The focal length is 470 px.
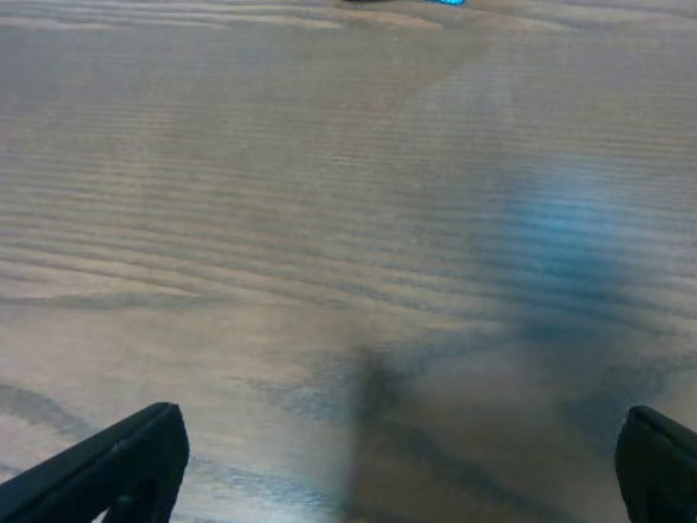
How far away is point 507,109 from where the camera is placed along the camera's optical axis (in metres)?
0.237

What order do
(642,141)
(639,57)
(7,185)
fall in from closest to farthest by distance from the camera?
(642,141), (639,57), (7,185)

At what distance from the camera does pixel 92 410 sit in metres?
0.206

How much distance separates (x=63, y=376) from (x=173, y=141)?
13.0 cm

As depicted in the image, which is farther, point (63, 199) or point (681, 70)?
point (63, 199)

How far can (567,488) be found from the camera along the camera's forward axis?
0.516 feet

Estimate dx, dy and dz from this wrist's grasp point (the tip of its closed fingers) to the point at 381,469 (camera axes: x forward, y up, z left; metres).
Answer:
(0.078, -0.043, -0.003)

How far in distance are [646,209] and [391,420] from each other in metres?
0.145

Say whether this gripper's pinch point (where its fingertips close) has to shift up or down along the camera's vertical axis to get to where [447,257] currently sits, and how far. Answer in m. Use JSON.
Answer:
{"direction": "up", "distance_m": 0.036}

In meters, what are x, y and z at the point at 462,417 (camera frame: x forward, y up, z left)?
(0.175, -0.059, -0.043)

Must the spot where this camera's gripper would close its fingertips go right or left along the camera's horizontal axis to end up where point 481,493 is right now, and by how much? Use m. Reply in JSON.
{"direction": "right", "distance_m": 0.038}

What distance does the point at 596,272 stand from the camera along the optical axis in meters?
0.190

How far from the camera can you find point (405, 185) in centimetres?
22.7

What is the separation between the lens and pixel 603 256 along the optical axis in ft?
0.630

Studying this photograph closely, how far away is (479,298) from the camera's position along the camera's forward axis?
0.195m

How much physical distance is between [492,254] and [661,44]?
16.1 centimetres

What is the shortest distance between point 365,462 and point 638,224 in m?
0.153

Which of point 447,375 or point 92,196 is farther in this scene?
point 92,196

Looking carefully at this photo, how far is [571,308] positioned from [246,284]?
0.142 meters

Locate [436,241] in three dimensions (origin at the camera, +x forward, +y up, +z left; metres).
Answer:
(0.210, 0.009, -0.040)

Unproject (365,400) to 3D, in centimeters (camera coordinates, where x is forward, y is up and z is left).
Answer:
(18.5, -5.4, -0.7)

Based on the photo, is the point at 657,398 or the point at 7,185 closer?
the point at 657,398

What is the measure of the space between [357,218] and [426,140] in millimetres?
56

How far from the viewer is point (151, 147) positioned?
0.269m

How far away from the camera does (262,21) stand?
0.995 feet

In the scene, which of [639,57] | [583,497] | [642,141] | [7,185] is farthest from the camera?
[7,185]

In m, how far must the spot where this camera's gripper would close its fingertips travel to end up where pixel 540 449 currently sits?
0.099
